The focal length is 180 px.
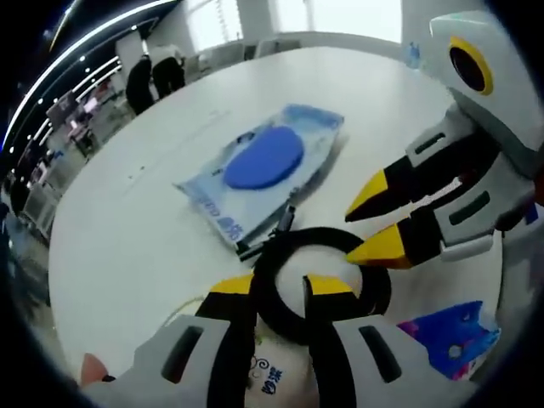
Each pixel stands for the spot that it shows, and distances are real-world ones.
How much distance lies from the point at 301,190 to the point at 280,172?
0.098 feet

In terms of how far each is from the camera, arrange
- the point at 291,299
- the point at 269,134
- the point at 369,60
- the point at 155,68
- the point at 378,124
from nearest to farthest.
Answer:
the point at 291,299 → the point at 269,134 → the point at 378,124 → the point at 369,60 → the point at 155,68

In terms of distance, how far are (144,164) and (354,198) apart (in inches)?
14.35

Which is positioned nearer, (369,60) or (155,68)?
(369,60)

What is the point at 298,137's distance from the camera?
218 mm

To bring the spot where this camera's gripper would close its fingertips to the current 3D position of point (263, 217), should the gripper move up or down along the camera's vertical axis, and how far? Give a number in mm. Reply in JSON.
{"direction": "up", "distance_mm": 34}

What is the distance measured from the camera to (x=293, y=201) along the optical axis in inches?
7.20

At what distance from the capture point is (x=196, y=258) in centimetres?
15.5

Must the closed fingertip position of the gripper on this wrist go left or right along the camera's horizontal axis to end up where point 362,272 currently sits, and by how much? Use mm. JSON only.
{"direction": "right", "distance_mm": 71}

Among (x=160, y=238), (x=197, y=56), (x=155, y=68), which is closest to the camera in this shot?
(x=160, y=238)

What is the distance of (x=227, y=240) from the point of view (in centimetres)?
15.1

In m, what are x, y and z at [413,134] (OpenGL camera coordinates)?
(0.234, 0.113, -0.237)

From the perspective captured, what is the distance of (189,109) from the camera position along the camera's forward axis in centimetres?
41.5

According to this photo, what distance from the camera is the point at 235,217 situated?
0.170 meters

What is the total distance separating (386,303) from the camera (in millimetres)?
104

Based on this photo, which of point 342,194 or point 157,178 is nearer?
point 342,194

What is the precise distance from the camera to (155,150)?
30.3 centimetres

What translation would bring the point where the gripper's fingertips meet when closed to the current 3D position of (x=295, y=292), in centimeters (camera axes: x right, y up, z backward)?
(1.5, -2.3, -0.4)

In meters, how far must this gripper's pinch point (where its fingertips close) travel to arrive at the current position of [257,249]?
0.025

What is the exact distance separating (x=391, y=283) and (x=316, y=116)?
218 mm

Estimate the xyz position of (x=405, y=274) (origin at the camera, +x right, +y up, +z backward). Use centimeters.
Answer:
(11.0, -6.6, -11.9)

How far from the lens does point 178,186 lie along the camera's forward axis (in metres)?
0.173

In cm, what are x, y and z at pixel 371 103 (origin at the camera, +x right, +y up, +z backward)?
(19.9, 20.8, -31.6)

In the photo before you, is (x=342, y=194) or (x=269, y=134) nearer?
(x=342, y=194)

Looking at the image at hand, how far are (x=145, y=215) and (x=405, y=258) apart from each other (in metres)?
0.277

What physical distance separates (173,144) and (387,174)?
352mm

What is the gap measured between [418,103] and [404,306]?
497 millimetres
